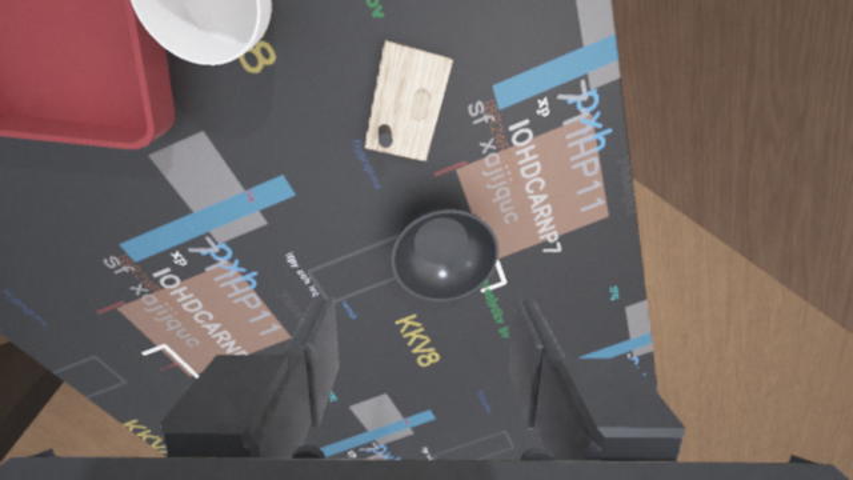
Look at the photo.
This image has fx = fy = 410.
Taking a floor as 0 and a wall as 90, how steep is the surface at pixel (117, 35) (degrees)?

about 0 deg

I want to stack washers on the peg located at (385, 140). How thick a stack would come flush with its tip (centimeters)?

about 3 cm

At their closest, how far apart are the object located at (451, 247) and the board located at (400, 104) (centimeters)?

about 5 cm

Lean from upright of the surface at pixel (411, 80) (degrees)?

about 89 deg

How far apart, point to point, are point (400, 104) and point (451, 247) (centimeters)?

about 16 cm

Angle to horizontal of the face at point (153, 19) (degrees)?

about 88 deg

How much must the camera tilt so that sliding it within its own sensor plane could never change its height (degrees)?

about 32 deg

